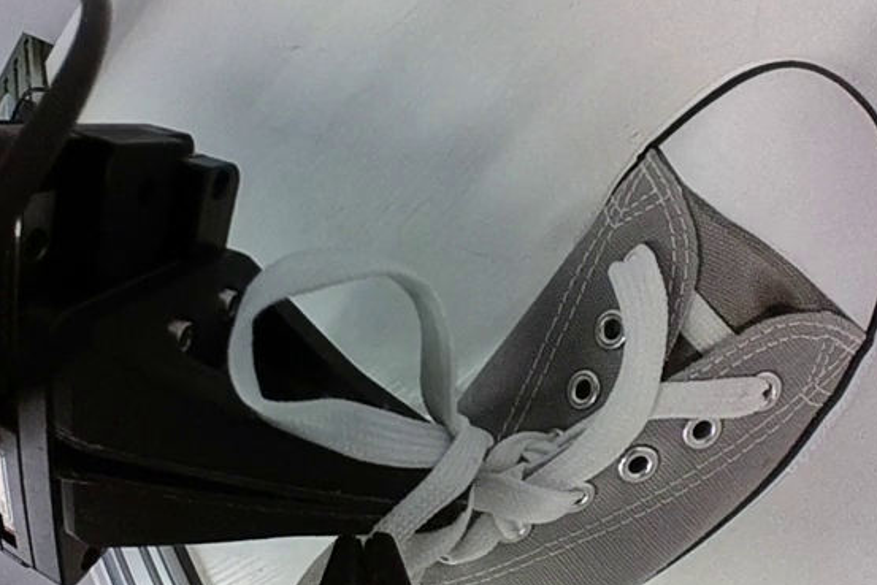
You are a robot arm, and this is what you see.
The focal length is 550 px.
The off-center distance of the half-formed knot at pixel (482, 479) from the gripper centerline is 0.9 inches right.
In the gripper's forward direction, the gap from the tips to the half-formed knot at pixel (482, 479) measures 0.9 inches.
